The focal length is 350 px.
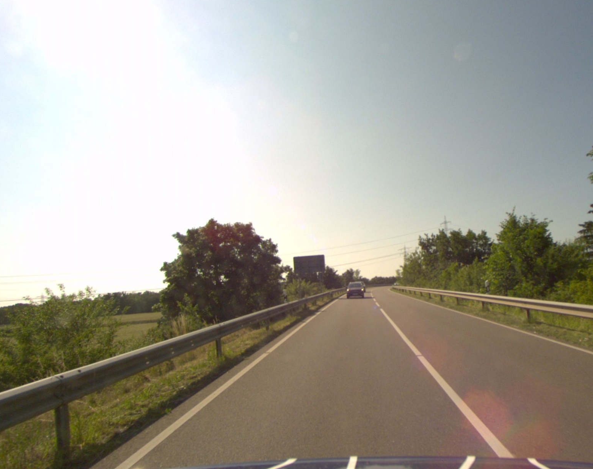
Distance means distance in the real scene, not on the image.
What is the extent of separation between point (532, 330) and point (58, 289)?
13813mm

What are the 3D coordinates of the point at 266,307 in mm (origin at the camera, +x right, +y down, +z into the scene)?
(-2224, 5785, 27593)

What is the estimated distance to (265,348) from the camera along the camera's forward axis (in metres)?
8.95

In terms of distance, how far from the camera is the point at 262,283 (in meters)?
21.9

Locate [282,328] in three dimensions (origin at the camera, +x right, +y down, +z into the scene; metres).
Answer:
(-0.47, 3.50, 12.88)

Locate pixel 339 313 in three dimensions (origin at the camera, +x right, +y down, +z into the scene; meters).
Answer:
(2.27, 4.05, 17.43)

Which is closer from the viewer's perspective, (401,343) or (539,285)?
(401,343)

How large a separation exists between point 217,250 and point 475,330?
14.2 metres

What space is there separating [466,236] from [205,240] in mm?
27795

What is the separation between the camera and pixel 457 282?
2325 cm

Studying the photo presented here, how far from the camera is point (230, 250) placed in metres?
20.9

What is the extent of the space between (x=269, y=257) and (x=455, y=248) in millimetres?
22023

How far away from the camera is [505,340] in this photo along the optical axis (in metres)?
8.06

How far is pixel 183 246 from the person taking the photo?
75.6ft

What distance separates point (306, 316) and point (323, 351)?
28.5ft

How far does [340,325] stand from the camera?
501 inches

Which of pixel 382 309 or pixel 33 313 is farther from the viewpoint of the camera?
pixel 382 309

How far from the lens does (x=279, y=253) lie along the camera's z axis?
2294 cm

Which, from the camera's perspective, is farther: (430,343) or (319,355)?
(430,343)

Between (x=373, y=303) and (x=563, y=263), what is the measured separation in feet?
40.3

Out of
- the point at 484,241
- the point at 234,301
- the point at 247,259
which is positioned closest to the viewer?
the point at 247,259

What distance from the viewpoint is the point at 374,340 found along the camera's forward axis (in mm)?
9208

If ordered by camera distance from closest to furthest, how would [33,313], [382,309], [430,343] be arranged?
[430,343]
[33,313]
[382,309]
